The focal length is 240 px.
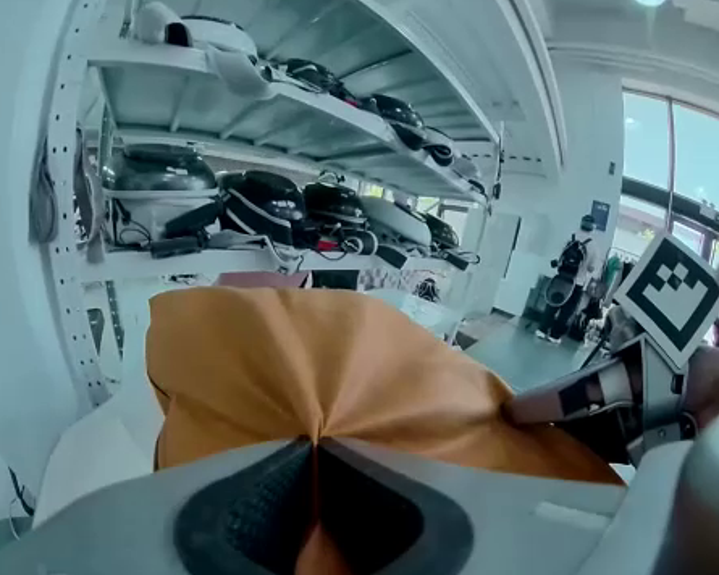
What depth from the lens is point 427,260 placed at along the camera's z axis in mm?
1137

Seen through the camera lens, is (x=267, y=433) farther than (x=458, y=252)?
No

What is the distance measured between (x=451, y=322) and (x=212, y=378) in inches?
69.34

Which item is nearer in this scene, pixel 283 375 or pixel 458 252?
pixel 283 375

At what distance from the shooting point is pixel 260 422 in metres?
0.10

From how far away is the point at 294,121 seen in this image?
0.72 metres

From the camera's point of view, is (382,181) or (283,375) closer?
(283,375)

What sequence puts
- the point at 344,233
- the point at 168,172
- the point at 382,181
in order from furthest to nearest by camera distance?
the point at 382,181
the point at 344,233
the point at 168,172

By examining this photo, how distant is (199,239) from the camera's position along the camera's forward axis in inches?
16.32

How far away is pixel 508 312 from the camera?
388.6 centimetres

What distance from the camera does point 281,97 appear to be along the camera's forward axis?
0.47m

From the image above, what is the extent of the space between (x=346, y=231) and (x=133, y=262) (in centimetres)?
61.2

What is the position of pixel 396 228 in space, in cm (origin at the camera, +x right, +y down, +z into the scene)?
(15.7, -24.6, 103.3)

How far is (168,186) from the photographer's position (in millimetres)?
390

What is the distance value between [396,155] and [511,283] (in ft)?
12.38

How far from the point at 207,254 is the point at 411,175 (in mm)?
1076

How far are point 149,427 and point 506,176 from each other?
522.8 cm

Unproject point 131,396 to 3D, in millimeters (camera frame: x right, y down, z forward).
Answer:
(-416, 195, 300)

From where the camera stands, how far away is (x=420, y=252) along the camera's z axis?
112.5 cm

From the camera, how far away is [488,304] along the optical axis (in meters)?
4.06

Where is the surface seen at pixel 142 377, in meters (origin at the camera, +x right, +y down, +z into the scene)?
(-0.412, 0.165, 0.333)

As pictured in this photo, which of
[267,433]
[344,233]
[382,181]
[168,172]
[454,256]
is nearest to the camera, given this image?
[267,433]

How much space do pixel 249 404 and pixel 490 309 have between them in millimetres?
4565
